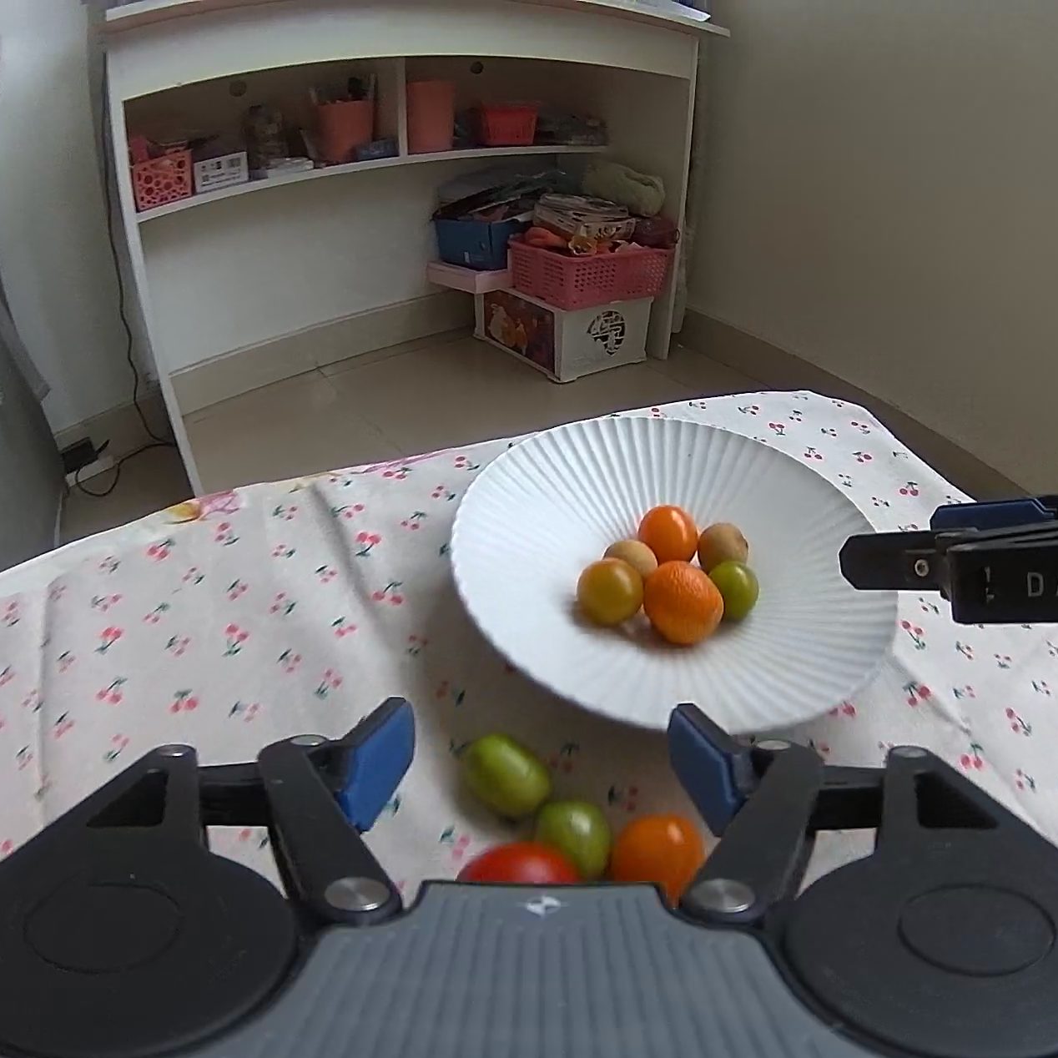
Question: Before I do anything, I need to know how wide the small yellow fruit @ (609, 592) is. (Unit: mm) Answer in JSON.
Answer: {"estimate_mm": 29}

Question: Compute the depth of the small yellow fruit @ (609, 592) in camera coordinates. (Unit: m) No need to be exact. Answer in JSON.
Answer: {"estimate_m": 0.26}

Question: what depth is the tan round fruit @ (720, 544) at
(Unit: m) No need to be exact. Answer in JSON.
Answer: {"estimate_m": 0.30}

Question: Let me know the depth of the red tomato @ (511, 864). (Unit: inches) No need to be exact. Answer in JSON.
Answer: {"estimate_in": 7}

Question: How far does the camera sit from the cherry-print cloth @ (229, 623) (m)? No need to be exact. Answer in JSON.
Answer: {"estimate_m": 0.28}

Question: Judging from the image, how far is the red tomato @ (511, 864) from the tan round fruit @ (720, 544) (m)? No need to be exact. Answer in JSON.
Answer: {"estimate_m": 0.19}

